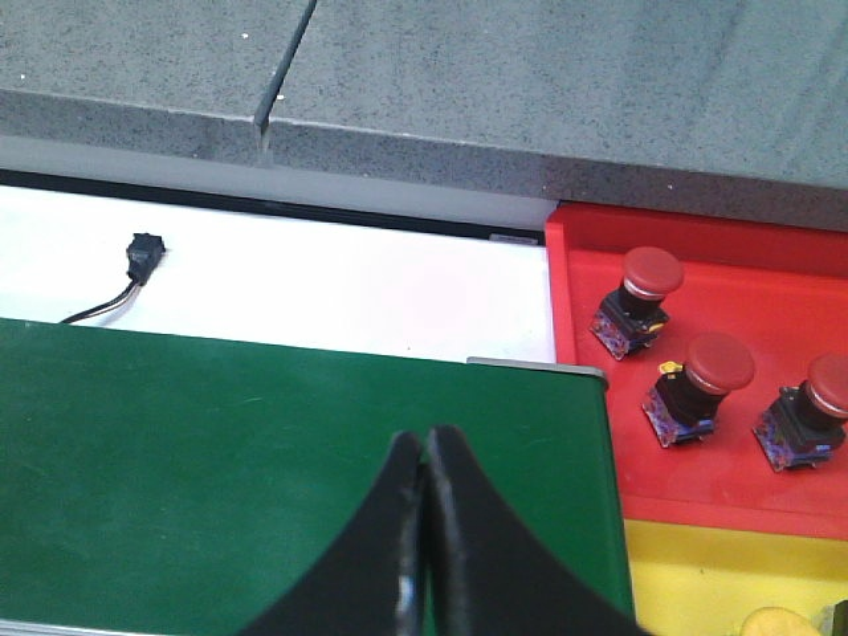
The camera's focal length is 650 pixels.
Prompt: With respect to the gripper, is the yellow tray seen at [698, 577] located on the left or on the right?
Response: right

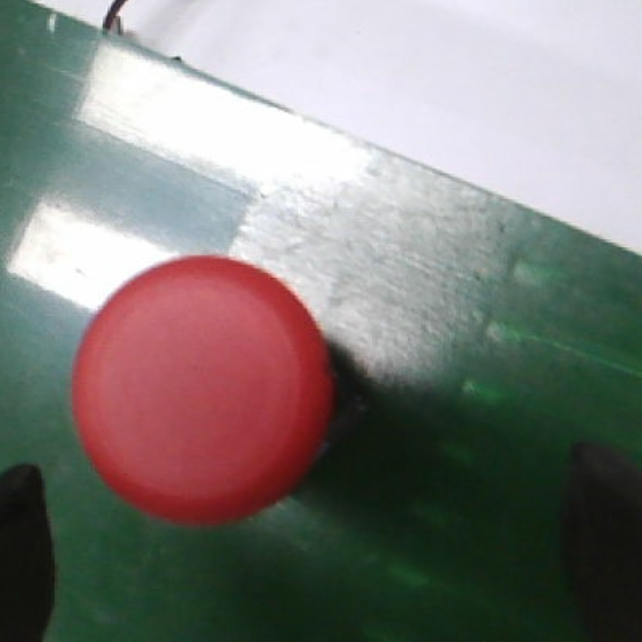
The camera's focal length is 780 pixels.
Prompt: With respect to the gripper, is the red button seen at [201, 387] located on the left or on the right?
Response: left

